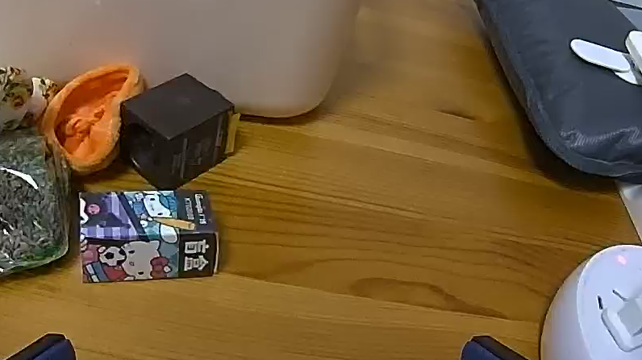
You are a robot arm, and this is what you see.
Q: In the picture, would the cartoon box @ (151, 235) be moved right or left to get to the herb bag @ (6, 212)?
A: Left
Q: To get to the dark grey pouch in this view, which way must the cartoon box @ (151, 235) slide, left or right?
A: Right
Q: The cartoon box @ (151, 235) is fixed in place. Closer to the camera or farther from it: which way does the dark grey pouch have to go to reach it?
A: Closer
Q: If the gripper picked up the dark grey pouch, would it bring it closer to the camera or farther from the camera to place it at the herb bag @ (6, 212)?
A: Closer
